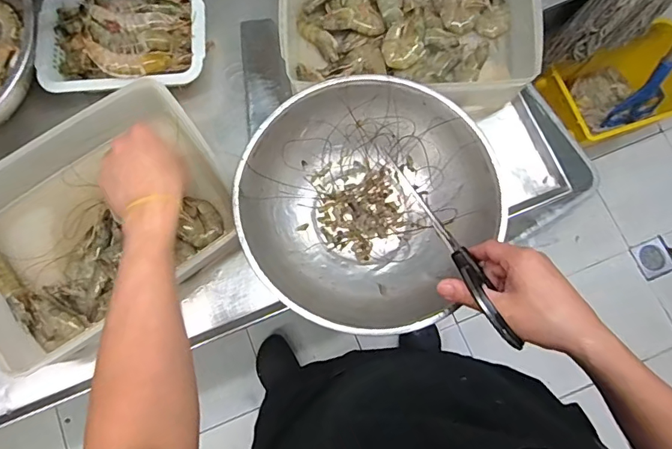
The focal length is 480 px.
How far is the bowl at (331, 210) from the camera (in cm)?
62.2
